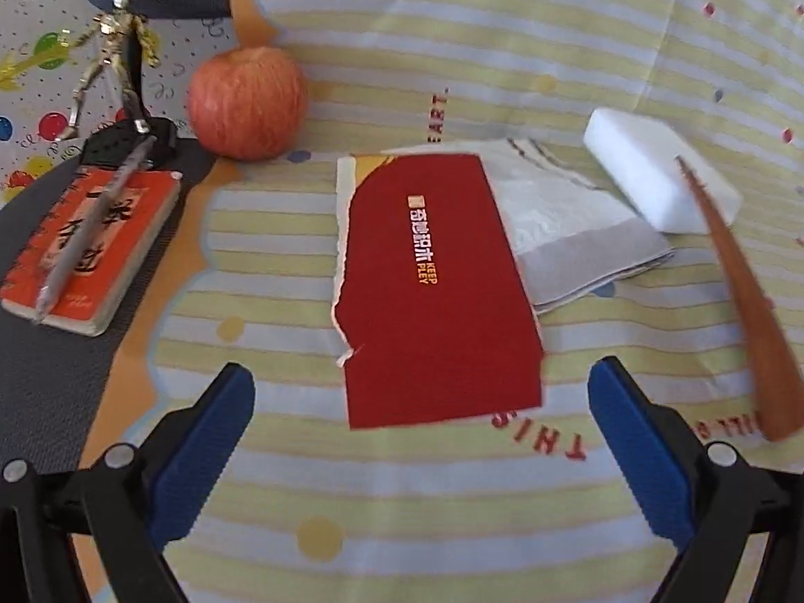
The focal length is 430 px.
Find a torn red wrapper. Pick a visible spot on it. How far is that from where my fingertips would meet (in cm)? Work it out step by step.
Where the fingertips would meet: pixel (419, 362), depth ≈ 13.1 cm
Torn red wrapper: pixel (436, 289), depth ≈ 17.2 cm
Ahead = object depth − fingertip depth = 17.2 − 13.1 = 4.1 cm
Right of the fingertips ≈ 0.7 cm
Down from the fingertips ≈ -2.0 cm
Distance = √(ahead² + right² + down²) = √(4.1² + 0.7² + (-2.0)²) = 4.6 cm
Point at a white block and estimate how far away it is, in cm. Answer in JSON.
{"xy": [657, 171], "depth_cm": 20.5}
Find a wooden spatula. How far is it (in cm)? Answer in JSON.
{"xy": [747, 304], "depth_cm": 14.2}
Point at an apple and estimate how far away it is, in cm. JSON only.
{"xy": [247, 103], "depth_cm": 20.7}
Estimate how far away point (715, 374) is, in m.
0.152
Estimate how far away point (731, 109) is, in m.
0.288
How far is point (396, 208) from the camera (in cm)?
20.1
